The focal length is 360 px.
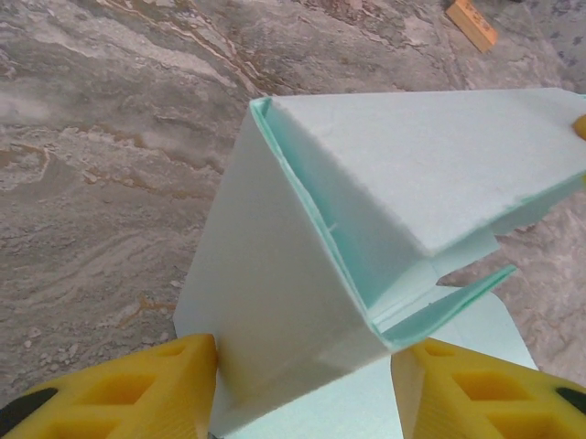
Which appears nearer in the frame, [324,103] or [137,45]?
[324,103]

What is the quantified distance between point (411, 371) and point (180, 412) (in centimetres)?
4.9

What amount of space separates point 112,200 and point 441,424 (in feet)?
0.429

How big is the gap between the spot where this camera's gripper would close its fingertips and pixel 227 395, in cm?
2.4

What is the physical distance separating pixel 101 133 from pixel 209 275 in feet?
0.304

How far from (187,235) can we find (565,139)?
0.132m

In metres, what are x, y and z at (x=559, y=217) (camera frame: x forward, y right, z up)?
(0.335, 0.247, 0.003)

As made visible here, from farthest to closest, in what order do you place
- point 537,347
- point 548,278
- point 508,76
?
point 508,76 → point 548,278 → point 537,347

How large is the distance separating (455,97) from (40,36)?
0.163 metres

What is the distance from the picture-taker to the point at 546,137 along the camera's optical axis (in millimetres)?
91

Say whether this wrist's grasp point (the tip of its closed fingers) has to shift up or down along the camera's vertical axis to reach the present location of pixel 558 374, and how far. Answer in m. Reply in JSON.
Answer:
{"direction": "down", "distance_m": 0.072}

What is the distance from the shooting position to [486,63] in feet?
1.235

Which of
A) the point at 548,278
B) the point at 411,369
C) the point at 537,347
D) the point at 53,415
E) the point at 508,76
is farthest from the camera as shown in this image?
the point at 508,76

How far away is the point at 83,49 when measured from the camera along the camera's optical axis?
0.154m

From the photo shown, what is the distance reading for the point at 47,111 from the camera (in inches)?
5.42

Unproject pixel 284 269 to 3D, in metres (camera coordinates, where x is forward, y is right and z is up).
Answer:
(0.061, -0.002, -0.008)

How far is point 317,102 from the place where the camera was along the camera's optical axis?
66mm

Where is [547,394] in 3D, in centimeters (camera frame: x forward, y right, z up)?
(6.1, 4.3, -3.0)

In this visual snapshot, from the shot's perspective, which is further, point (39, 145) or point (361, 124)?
point (39, 145)

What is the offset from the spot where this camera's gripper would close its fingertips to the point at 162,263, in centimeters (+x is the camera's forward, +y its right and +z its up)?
(4.7, -5.4, 1.8)

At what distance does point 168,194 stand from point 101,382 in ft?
0.308

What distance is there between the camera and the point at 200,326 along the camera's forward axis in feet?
0.340

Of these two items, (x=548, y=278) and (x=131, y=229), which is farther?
(x=548, y=278)

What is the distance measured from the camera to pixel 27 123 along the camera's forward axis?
0.435 ft

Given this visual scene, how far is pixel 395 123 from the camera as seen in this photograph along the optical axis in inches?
2.74

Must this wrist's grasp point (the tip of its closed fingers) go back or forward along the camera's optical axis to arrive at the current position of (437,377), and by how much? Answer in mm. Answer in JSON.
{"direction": "back", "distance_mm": 26}

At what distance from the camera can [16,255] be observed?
0.117 metres
